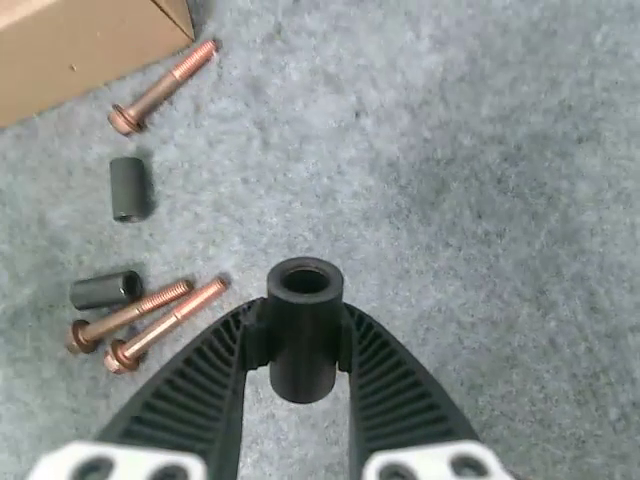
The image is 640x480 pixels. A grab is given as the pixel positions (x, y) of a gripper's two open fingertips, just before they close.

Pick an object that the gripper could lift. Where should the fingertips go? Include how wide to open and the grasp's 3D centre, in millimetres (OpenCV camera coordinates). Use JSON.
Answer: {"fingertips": [[125, 386], [140, 258]], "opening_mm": 69, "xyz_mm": [-99, 48, 249]}

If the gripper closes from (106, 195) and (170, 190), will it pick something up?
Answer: Yes

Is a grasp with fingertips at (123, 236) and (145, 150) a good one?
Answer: Yes

